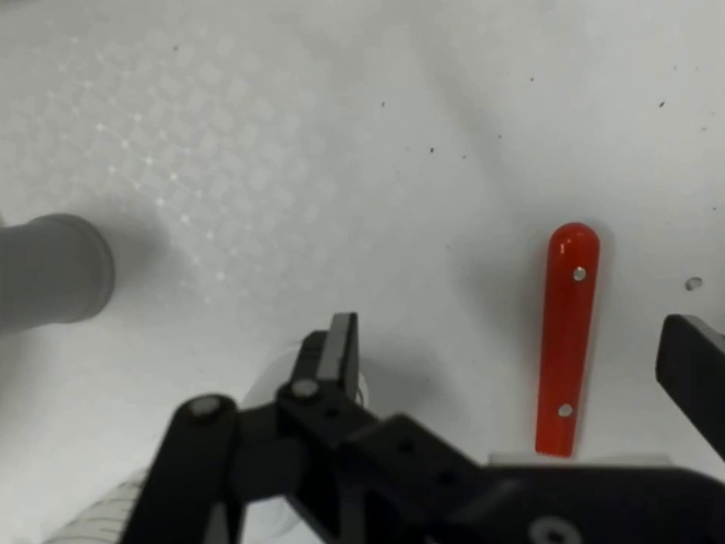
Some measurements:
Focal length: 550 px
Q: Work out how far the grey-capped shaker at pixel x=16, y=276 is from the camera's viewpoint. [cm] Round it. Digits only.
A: 19
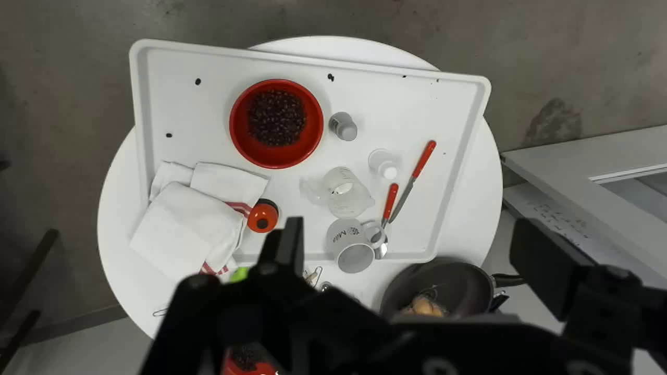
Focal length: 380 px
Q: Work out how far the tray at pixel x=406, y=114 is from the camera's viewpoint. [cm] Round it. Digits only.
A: 76
